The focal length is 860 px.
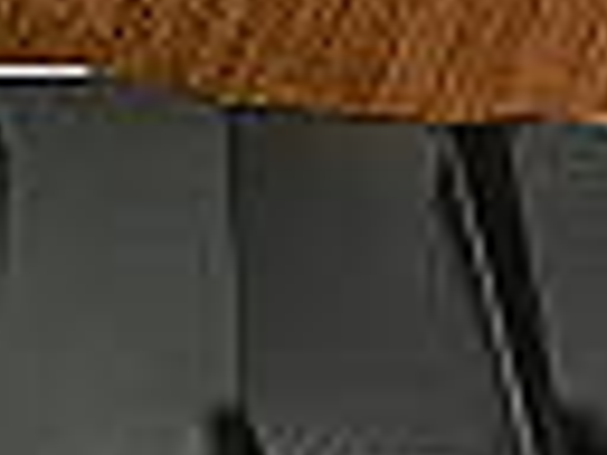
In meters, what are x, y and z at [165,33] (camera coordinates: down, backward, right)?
(-0.181, -0.797, -0.128)

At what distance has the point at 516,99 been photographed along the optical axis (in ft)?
3.121

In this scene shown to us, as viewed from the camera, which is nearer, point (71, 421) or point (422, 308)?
point (71, 421)

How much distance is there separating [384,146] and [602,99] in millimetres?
513

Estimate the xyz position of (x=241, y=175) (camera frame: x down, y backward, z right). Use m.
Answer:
(-0.032, -0.529, -0.039)

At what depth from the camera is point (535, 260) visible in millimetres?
555

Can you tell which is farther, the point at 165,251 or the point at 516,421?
the point at 516,421

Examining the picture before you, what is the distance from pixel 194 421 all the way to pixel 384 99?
0.520m

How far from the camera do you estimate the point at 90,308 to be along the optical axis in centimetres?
43.3

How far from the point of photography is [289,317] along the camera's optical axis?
1.683ft

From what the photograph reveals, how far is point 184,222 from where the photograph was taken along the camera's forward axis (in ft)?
1.534

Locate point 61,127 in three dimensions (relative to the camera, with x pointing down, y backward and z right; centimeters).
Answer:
(-5.4, -45.4, -13.1)

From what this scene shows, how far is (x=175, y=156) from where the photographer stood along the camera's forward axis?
0.477m

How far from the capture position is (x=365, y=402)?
514 millimetres

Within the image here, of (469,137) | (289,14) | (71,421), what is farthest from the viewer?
(289,14)

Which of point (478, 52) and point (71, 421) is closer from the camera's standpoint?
point (71, 421)

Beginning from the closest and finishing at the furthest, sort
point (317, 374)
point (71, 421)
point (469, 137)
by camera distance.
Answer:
1. point (71, 421)
2. point (317, 374)
3. point (469, 137)

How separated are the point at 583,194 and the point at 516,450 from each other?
0.168 m

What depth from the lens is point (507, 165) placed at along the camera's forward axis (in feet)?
1.872

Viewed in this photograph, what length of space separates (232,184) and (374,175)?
9.2cm

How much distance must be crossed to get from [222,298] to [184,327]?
0.027m

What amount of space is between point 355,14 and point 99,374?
56.4 centimetres

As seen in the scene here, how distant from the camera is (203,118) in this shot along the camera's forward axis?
19.31 inches
